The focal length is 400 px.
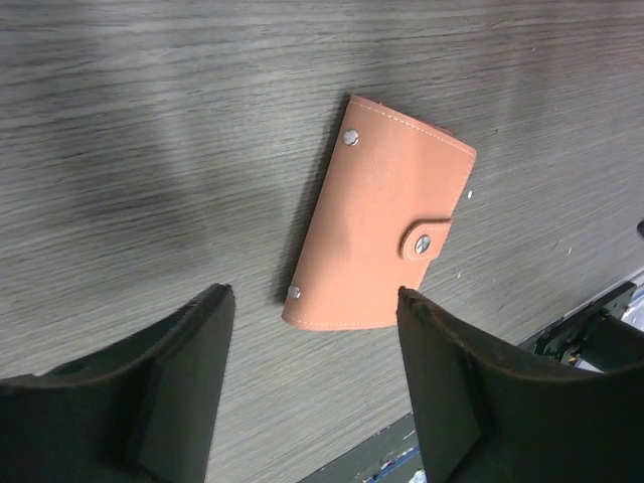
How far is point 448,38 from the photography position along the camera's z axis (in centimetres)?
17.9

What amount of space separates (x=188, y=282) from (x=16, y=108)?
8.1cm

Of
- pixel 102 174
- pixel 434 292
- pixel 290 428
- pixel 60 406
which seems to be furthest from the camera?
pixel 434 292

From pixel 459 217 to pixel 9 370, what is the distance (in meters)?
0.230

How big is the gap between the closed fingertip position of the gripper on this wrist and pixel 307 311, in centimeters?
3.7

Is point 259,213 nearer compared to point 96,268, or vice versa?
point 96,268

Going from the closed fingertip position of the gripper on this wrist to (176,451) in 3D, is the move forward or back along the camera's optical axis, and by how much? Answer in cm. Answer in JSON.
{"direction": "back", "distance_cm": 6.0}

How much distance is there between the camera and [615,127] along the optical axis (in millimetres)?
301

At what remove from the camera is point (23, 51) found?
0.343 feet

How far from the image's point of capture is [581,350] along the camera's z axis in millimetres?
462

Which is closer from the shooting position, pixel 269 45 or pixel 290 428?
pixel 269 45

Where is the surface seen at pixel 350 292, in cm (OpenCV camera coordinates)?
(1.3, 2.3, 18.9)

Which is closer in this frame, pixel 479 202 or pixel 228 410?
pixel 228 410

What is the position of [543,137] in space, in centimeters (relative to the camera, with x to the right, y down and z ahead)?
(14.4, -6.9, 25.5)

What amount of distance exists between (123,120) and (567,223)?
1.118 ft

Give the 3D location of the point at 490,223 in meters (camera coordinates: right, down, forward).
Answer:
(0.113, -0.013, 0.266)

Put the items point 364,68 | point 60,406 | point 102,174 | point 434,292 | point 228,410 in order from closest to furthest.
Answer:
point 60,406 → point 102,174 → point 364,68 → point 228,410 → point 434,292

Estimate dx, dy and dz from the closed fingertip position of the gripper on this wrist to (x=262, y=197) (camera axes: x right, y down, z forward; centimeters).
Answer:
(-2.2, -3.7, 1.4)

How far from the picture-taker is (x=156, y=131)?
0.429ft

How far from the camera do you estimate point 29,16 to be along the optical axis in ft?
0.336

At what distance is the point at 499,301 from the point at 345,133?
23.2 cm

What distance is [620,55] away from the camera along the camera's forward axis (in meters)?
0.262

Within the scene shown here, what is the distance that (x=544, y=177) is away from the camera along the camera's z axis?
0.910ft

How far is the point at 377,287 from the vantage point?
0.198m

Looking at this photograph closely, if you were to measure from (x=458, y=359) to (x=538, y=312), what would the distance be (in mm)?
355

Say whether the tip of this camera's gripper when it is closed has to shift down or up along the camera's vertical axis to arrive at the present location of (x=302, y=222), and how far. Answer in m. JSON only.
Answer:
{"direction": "up", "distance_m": 0.028}

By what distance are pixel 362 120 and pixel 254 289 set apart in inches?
3.46
